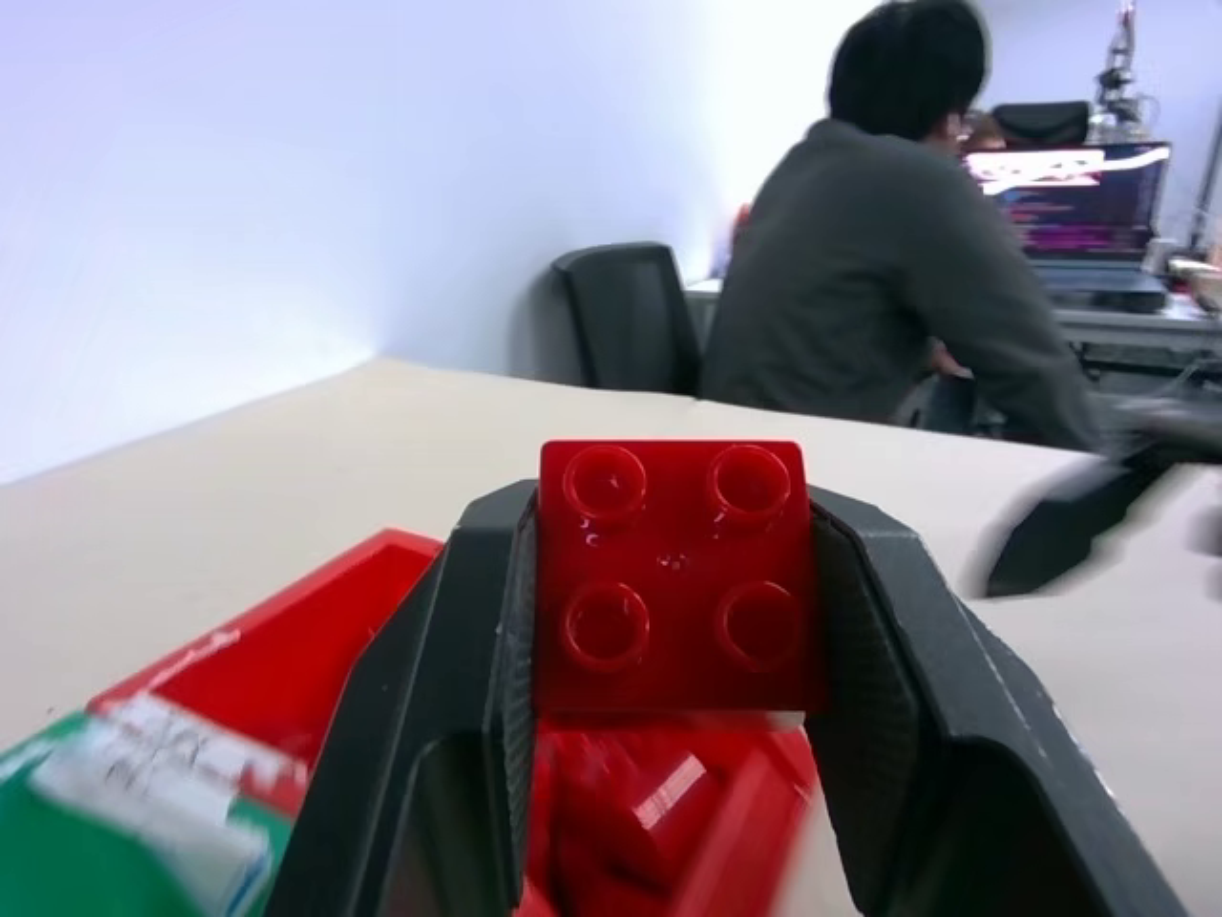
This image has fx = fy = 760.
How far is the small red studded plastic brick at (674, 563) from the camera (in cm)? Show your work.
Actual size ≈ 3.1 cm
Edges: (671, 441), (678, 714)
Size in the image = √((678 − 671)² + (714 − 441)²) = 273 px
Distance from the camera = focal length × actual size / size in the image = 760 × 3.1 / 273 = 8.6 cm
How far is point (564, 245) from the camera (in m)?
1.074
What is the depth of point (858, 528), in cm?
7.9
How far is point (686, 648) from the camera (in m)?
0.083
